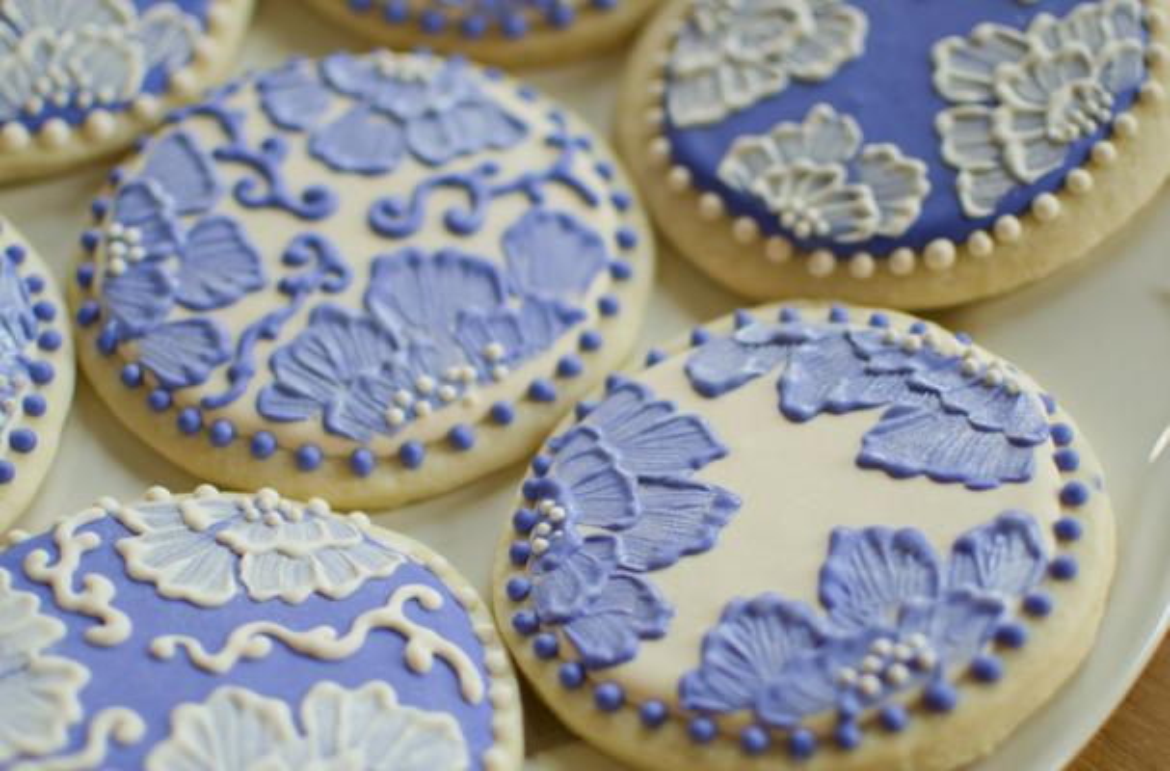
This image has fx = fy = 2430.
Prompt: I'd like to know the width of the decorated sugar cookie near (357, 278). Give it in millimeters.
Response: 74 mm

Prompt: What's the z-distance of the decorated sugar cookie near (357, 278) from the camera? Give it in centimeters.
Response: 31.3 cm

